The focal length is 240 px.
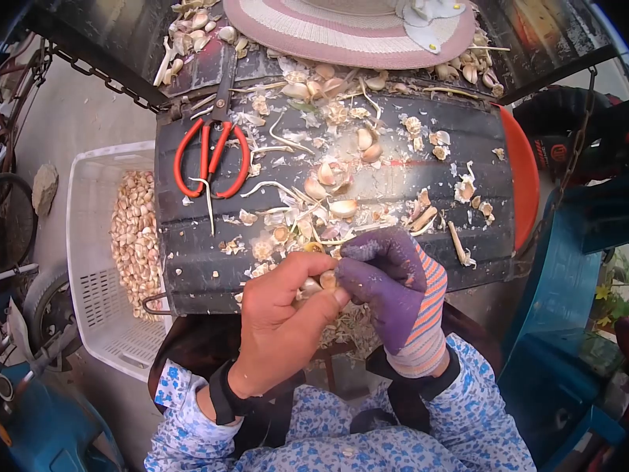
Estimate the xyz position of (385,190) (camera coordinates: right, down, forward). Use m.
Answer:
(0.084, -0.054, 0.278)

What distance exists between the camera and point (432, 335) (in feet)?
0.52

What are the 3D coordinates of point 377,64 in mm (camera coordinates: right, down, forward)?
(74, -201, 223)

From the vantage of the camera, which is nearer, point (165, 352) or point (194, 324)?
point (165, 352)

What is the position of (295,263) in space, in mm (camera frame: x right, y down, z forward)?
(-13, 20, 172)

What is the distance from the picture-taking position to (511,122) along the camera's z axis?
550 millimetres

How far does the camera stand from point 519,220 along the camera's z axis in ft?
2.06

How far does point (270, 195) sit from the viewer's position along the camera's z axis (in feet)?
0.90

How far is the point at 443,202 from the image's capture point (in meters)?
0.29

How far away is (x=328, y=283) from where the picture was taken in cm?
18.7

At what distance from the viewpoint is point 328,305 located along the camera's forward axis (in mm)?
174

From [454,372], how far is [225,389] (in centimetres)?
21.1

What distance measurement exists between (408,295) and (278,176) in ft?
0.63

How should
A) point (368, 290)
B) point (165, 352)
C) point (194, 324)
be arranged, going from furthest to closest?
point (194, 324)
point (165, 352)
point (368, 290)

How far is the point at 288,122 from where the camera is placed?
268 mm

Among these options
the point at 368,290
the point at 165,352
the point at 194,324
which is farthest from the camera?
the point at 194,324

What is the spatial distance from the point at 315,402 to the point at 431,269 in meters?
0.36

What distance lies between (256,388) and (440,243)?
0.27 meters

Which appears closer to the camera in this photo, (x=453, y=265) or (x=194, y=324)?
(x=453, y=265)

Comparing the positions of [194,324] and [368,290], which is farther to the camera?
[194,324]

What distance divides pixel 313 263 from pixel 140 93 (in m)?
0.31

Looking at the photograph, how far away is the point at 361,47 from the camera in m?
0.23

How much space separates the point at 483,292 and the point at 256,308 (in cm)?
91.3
